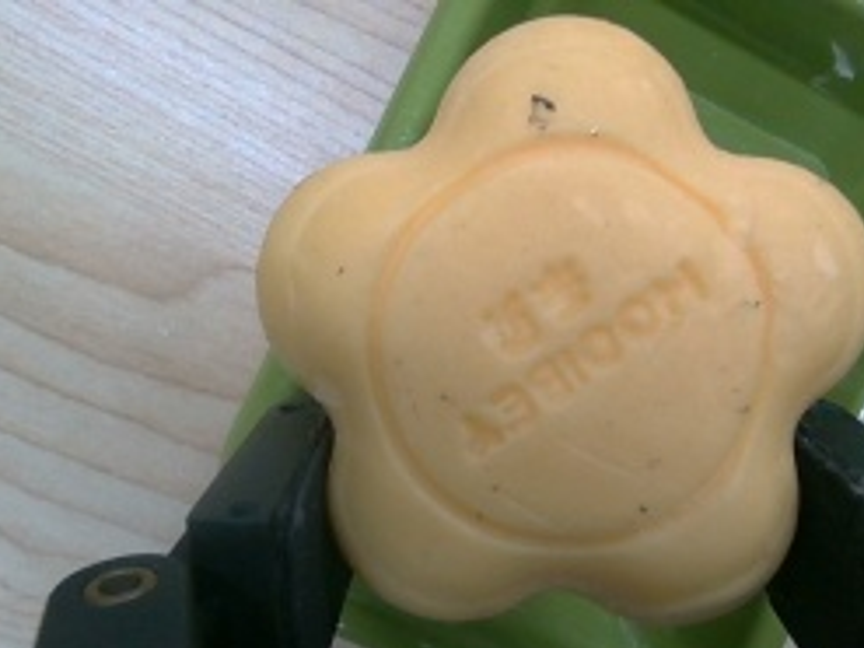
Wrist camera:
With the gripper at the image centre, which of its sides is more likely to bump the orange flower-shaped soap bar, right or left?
right
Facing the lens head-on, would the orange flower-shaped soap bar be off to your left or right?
left
